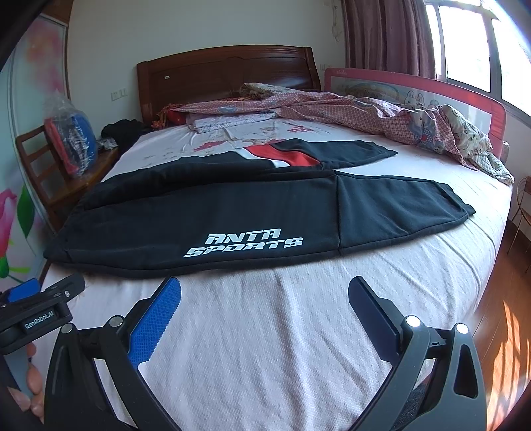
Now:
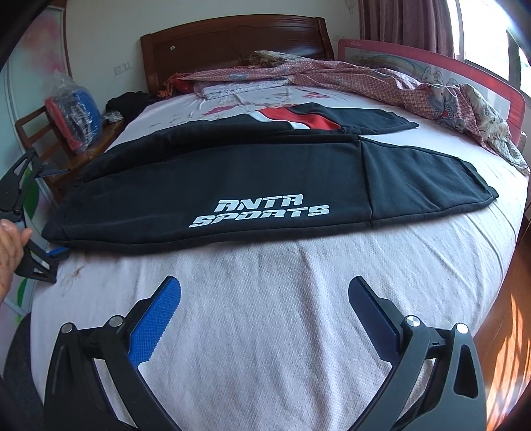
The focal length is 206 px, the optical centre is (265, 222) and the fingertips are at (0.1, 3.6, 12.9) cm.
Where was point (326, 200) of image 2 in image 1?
[300, 233]
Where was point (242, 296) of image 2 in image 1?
[228, 314]
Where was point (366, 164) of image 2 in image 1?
[339, 198]
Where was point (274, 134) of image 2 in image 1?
[258, 172]
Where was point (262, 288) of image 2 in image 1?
[244, 308]
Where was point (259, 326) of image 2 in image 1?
[241, 338]
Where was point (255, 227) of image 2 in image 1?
[239, 257]
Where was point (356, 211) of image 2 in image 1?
[326, 242]
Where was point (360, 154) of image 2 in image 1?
[335, 189]
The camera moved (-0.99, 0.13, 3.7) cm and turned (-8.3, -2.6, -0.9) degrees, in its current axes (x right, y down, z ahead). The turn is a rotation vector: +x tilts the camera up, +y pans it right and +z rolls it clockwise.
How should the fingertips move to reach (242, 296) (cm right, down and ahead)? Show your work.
In image 1: (228, 314)
Lens distortion: too large to triangulate
Depth: about 15.4 cm
Right of the camera: about -1.8 cm
Down from the camera: about 5.8 cm
From the fingertips = (right, down, depth) - fingertips = (-1.8, 5.8, 15.4) - (0.1, 3.6, 12.9) = (-1.9, 2.2, 2.5) cm
Would the fingertips close on that exact spot? no
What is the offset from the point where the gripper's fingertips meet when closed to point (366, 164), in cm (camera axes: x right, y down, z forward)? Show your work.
In image 1: (339, 198)
Lens distortion: too large to triangulate
Depth: about 24.8 cm
Right of the camera: about 13.7 cm
Down from the camera: about -7.9 cm
From the fingertips = (right, down, depth) - fingertips = (13.7, -7.9, 24.8) - (0.1, 3.6, 12.9) = (13.6, -11.5, 11.9) cm
Would the fingertips close on that exact spot? no
